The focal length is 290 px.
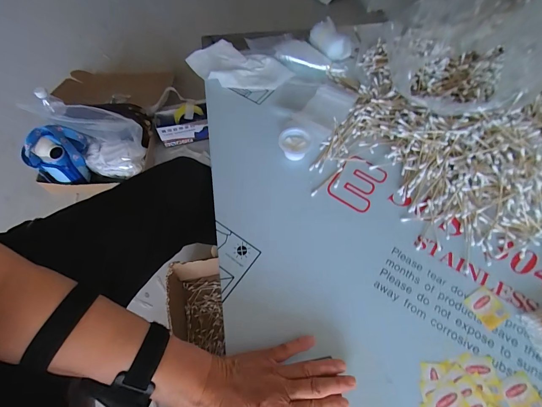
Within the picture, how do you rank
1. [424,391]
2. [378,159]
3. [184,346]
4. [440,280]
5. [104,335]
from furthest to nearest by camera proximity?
[378,159], [440,280], [424,391], [184,346], [104,335]

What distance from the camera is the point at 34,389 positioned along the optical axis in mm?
317

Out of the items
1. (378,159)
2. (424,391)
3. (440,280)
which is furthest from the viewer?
(378,159)

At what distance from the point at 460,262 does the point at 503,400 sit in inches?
6.23

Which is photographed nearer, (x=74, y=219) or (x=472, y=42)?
(x=74, y=219)

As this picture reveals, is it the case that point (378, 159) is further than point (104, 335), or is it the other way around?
point (378, 159)

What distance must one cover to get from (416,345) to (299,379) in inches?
6.11

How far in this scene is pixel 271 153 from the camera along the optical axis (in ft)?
1.598

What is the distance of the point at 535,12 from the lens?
0.475 metres

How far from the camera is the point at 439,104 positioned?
0.451 m

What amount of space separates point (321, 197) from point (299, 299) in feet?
0.506

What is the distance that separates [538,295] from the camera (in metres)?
0.378

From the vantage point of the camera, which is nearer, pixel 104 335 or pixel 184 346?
pixel 104 335

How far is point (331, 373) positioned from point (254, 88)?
0.473 m

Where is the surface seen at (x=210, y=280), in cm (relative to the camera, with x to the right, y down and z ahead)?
(-17.1, 21.6, 80.5)

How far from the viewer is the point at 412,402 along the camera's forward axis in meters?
0.323

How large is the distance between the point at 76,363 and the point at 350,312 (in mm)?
295

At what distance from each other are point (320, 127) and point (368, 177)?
11.6 cm

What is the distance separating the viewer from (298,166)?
465 mm

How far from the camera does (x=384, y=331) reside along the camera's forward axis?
0.356m

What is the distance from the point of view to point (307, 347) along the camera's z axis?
1.100 ft

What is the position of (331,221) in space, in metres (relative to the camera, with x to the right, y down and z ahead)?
(0.090, 0.027, 0.425)

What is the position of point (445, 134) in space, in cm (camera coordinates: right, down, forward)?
(26.1, -10.4, 42.9)
